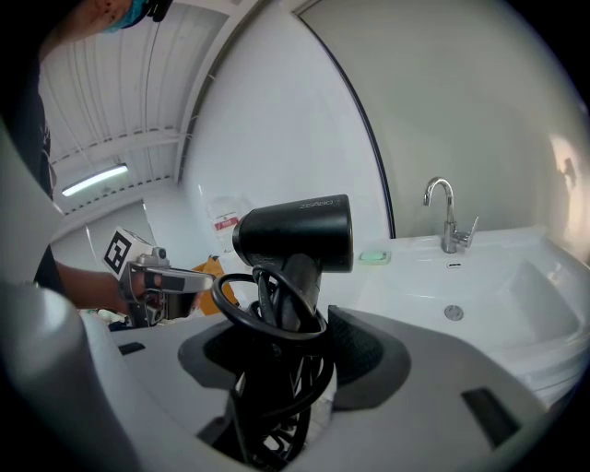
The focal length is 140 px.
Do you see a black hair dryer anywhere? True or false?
true

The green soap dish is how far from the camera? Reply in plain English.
Approximately 501 mm.

